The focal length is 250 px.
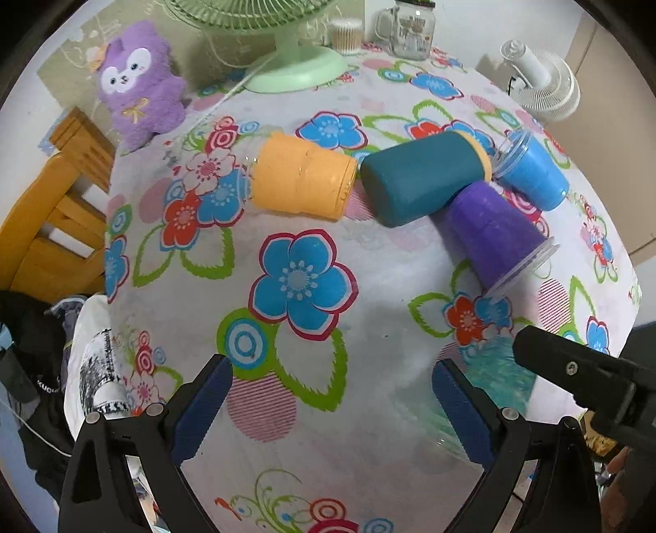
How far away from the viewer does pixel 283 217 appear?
219 mm

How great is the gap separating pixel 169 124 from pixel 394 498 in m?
0.54

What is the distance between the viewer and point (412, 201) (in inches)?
6.74

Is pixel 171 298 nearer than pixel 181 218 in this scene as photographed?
Yes

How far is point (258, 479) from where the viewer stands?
15.6cm

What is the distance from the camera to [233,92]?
29.6 cm

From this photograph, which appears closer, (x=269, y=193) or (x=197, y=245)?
(x=269, y=193)

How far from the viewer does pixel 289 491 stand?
0.500 ft

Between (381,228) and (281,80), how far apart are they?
0.28m

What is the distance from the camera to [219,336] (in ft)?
0.63

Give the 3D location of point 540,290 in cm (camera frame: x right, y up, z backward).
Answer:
(20.8, -0.5, -18.5)

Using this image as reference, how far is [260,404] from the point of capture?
0.577ft

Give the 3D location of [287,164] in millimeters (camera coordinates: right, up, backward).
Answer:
(-31, 86, -162)

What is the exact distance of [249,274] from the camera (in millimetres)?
206

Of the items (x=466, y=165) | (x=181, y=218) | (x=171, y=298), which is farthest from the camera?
(x=181, y=218)

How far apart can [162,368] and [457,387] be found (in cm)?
23.1

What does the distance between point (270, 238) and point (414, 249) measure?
12.4 cm
